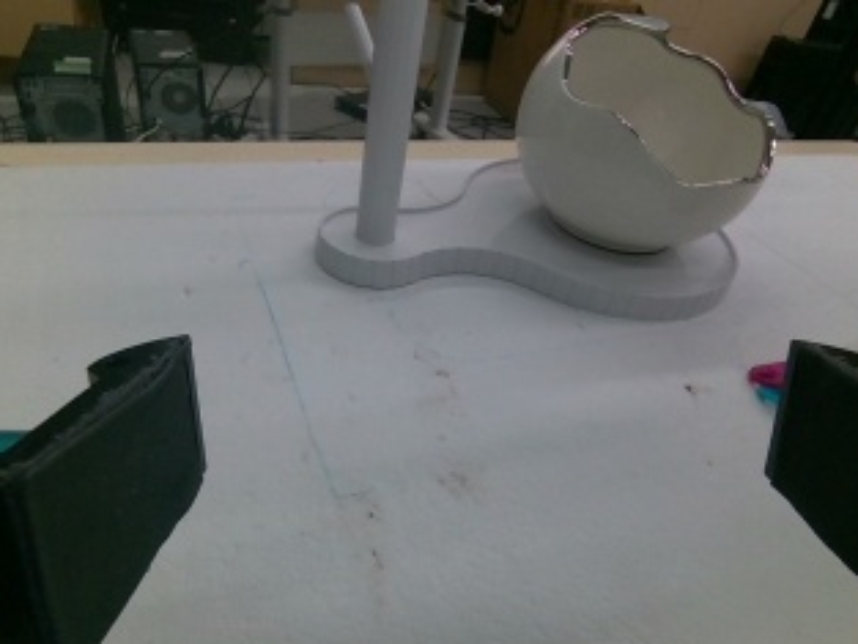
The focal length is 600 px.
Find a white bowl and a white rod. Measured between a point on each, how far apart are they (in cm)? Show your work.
White bowl: pixel (670, 143), depth: about 36.2 cm
White rod: pixel (393, 100), depth: about 25.4 cm
Difference in the image plane: about 16.4 cm
Depth difference = 36.2 - 25.4 = 10.8 cm
Straight-line distance = sqrt(difference in the image plane^2 + depth difference^2) = sqrt(16.4^2 + 10.8^2) = 19.6 cm
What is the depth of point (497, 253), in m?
0.312
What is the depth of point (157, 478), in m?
0.074
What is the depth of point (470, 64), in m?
2.607
